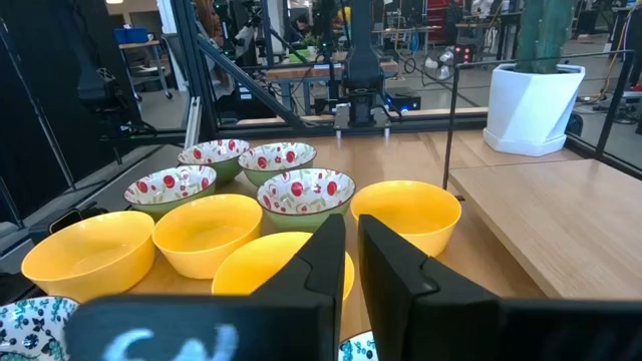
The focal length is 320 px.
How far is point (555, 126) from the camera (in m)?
0.55
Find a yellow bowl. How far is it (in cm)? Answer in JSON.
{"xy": [213, 225], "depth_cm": 42.2}
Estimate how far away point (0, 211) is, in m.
1.79
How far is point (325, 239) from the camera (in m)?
0.08
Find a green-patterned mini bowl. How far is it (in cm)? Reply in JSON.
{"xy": [204, 153], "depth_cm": 58.5}
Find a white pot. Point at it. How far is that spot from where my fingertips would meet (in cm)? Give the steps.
Where the fingertips would meet: at (349, 233), depth ≈ 10.9 cm
White pot: at (532, 103), depth ≈ 52.6 cm
Ahead = object depth − fingertip depth = 52.6 − 10.9 = 41.7 cm
Right of the fingertips ≈ 34.2 cm
Down from the fingertips ≈ -14.2 cm
Distance = √(ahead² + right² + down²) = √(41.7² + 34.2² + (-14.2)²) = 55.8 cm
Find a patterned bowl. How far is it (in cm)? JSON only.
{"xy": [275, 158], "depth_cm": 55.1}
